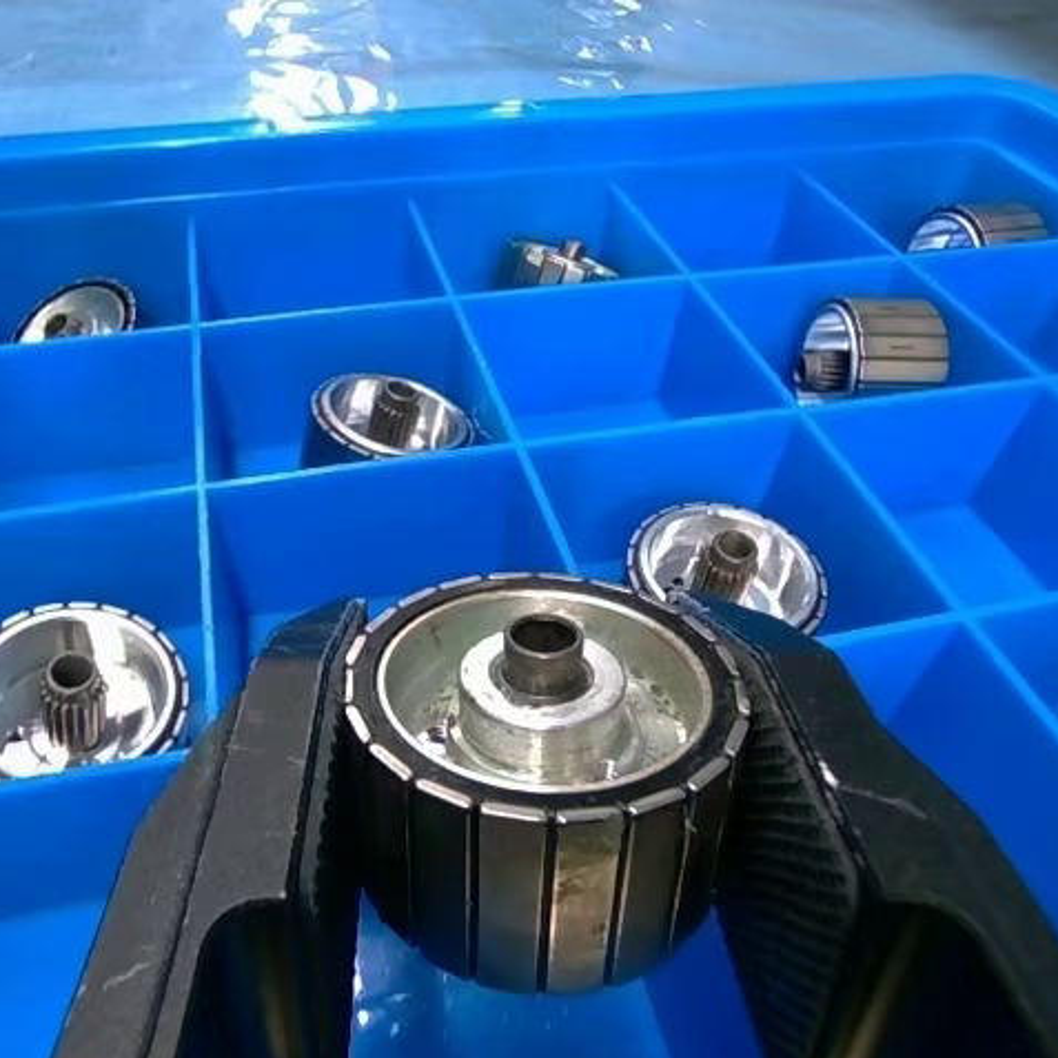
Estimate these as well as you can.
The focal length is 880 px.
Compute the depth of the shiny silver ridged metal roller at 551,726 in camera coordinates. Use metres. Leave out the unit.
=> 0.069
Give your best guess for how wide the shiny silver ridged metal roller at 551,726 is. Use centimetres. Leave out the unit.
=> 3.0
